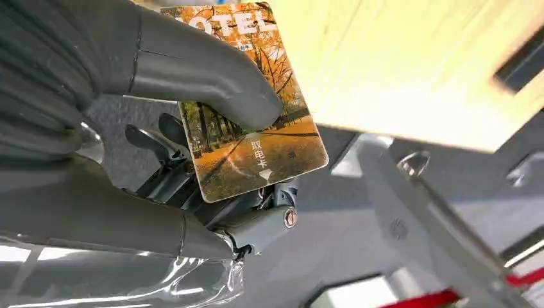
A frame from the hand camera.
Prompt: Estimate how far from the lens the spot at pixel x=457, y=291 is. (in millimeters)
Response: 1019 millimeters or so.

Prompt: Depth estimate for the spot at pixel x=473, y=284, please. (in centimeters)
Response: Roughly 98.5 centimeters.

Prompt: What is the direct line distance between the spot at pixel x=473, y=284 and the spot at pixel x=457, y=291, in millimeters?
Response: 63 millimeters or so.

